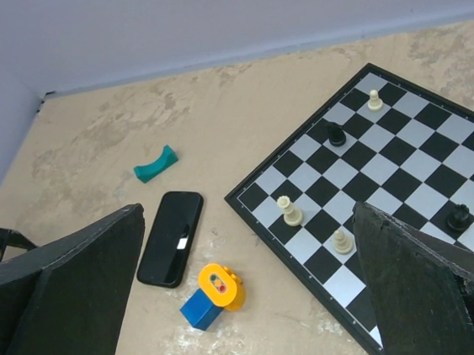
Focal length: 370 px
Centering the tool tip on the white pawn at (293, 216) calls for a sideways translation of 6.0 centimetres right.
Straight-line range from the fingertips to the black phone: 42.8 centimetres.
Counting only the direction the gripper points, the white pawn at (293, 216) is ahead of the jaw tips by 19.8 centimetres.
